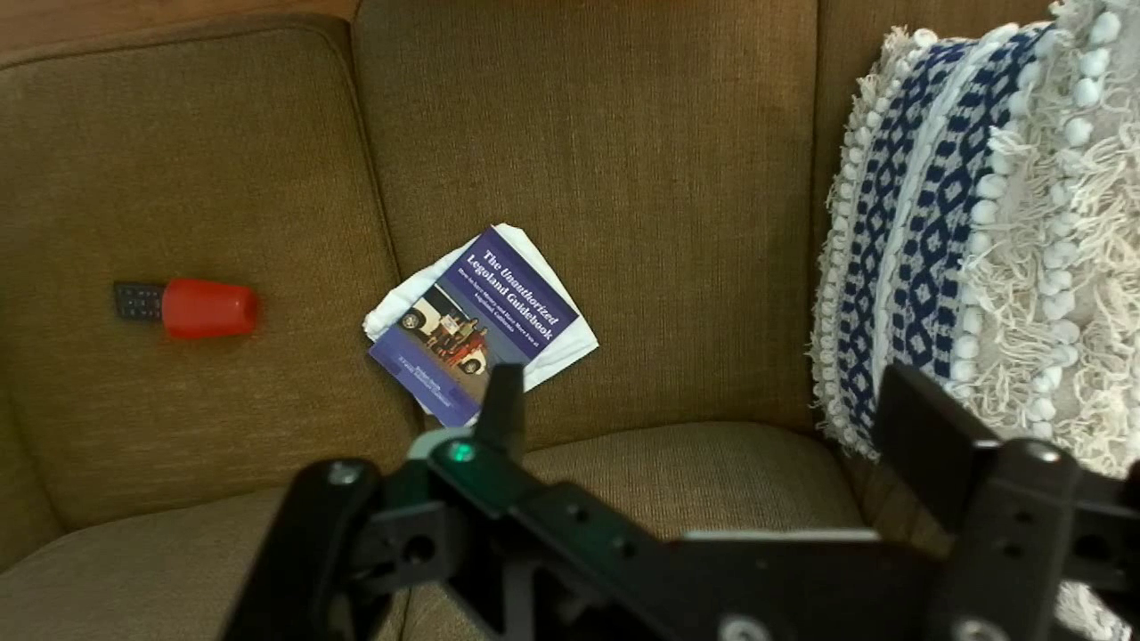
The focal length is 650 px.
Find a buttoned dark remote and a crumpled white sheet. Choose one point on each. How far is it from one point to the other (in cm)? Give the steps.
Buttoned dark remote: pixel (137, 302), depth: about 81.1 cm
Crumpled white sheet: pixel (565, 347), depth: about 82.1 cm
Gap across the image: about 53.4 cm
Depth gap = 82.1 - 81.1 = 1.0 cm
Total distance = sqrt(gap across the image^2 + depth gap^2) = sqrt(53.4^2 + 1.0^2) = 53.4 cm
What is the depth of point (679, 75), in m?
0.759
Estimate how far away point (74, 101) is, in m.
0.798
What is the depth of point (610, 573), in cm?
8.1
